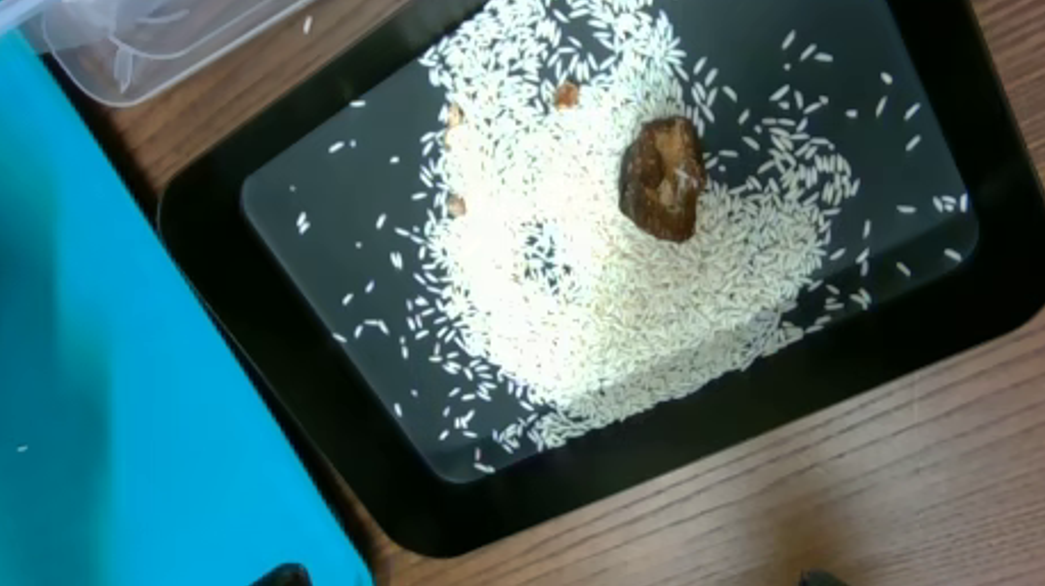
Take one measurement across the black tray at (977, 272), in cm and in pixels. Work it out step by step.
True span ~ 27.6 cm
Edges: (238, 345), (983, 39)
Apparent span = sqrt((983 - 238)**2 + (345 - 39)**2) = 805 px
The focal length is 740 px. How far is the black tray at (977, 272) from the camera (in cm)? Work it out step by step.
Depth = focal length * true span / apparent span = 740 * 27.6 / 805 = 25.4 cm
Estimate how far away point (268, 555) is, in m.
0.385
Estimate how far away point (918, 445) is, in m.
0.304
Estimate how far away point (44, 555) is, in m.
0.410
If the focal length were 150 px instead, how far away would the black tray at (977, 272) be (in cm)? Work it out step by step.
Depth = focal length * true span / apparent span = 150 * 27.6 / 805 = 5.1 cm
